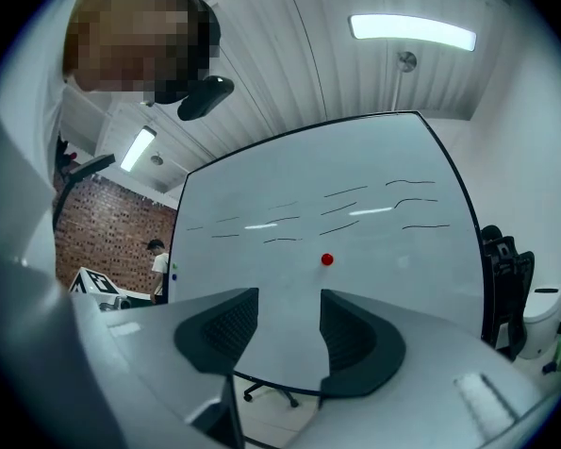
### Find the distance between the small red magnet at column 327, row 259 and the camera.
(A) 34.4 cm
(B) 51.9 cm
(A)

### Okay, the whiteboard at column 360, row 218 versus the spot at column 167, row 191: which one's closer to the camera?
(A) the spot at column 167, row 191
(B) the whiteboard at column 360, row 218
(B)

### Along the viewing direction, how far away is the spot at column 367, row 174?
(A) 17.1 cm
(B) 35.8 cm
(B)

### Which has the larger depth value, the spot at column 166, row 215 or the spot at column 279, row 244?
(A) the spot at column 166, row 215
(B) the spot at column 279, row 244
(A)

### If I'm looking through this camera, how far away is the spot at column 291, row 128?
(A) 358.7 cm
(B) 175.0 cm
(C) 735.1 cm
(B)

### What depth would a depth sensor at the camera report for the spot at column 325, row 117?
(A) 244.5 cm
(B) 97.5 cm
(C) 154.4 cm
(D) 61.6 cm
(C)

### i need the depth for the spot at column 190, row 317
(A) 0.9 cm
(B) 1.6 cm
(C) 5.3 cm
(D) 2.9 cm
(C)

